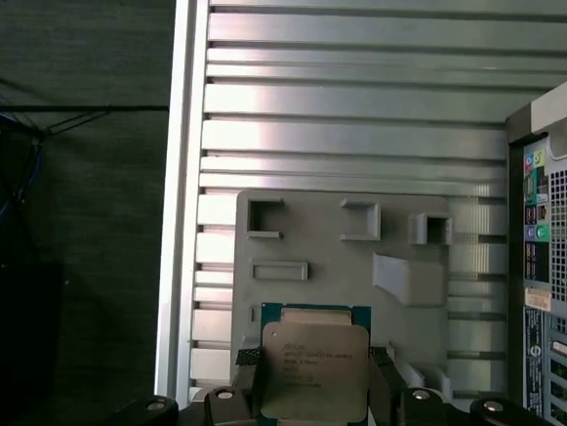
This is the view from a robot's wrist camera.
[request] What is the distance between the camera and the grey tray at [322, 253]? A rough figure will do.
[reply] The grey tray at [322, 253] lies at roughly 39 cm from the camera.
[request] Range to the spot at pixel [295, 261]? A rough figure will do.
[reply] Judging by eye, the spot at pixel [295, 261] is 39 cm from the camera.
[request] Checking: how far is the spot at pixel [319, 362] from my camera right now? A rough figure will do.
[reply] Seen from the camera, the spot at pixel [319, 362] lies at a depth of 15 cm.
[request] Tell me how far into the scene the spot at pixel [448, 106] sits, measured from the camera. A rough figure will do.
[reply] From where the picture was taken, the spot at pixel [448, 106] is about 40 cm away.
